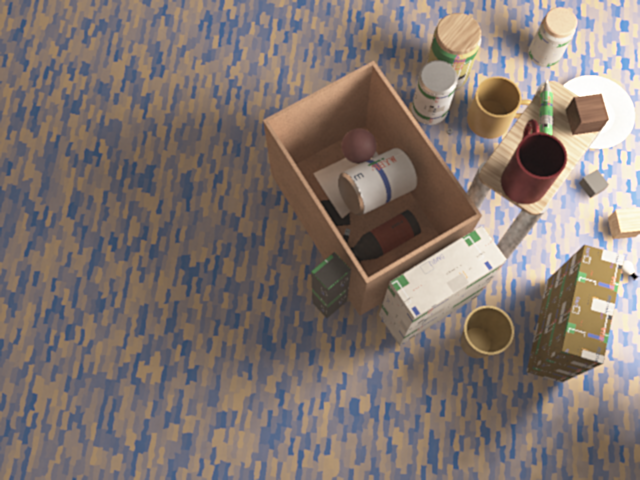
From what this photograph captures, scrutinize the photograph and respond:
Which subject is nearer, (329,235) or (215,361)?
(329,235)

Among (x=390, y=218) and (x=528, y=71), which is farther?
(x=528, y=71)

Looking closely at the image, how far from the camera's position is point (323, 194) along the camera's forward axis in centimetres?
140.8

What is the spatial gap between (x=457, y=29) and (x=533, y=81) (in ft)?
0.709

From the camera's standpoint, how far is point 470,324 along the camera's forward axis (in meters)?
1.302

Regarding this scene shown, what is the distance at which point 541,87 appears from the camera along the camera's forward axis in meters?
1.199

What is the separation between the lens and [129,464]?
1271 millimetres

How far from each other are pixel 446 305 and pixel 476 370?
174 mm

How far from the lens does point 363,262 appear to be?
4.494 feet

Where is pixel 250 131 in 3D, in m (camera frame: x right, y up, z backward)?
(-0.127, 0.198, -1.449)

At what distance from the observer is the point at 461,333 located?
52.55 inches

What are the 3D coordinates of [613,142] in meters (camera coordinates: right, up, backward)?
(0.528, 0.175, -1.426)

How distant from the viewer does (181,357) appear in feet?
4.341

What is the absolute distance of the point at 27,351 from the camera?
1.326 m

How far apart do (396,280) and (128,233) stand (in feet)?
1.698

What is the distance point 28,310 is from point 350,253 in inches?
22.99

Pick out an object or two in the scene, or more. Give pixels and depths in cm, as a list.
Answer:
- can [377, 181]: 123.4 cm
- mug [495, 102]: 146.2 cm

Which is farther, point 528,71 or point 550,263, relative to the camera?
point 528,71
